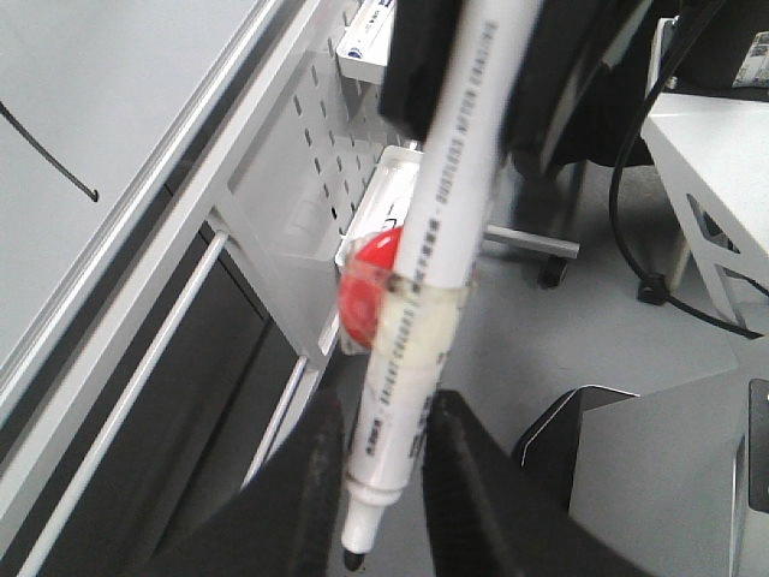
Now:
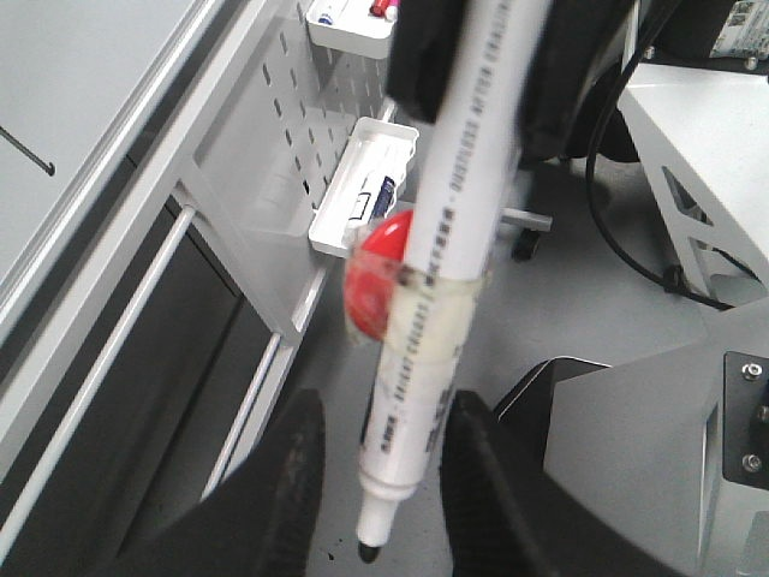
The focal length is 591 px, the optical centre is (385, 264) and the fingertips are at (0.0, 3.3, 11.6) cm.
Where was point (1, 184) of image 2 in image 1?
[50, 209]
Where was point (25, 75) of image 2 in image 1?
[74, 108]
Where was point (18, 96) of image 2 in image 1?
[66, 127]
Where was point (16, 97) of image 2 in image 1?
[64, 128]
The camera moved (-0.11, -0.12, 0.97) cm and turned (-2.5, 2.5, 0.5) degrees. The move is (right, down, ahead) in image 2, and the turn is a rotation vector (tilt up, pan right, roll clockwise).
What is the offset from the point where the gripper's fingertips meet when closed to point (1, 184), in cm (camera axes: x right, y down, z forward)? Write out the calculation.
Match in image 1: (50, 209)
Lens distortion: small, but the parallax is too slight for a reliable depth
Depth ≈ 28.5 cm
Right of the camera ≈ -18.3 cm
Down from the camera ≈ -3.8 cm
Offset = (right, down, depth) - fingertips = (-18.3, -3.8, 28.5) - (0.0, 3.3, 11.6) = (-18.3, -7.1, 16.9) cm
Between the fingers? no
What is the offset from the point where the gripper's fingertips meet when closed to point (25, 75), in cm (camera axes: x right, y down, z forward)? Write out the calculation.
Match in image 1: (74, 108)
Lens distortion: small, but the parallax is too slight for a reliable depth
Depth ≈ 28.3 cm
Right of the camera ≈ -17.0 cm
Down from the camera ≈ -8.9 cm
Offset = (right, down, depth) - fingertips = (-17.0, -8.9, 28.3) - (0.0, 3.3, 11.6) = (-17.0, -12.2, 16.7) cm
Between the fingers? no
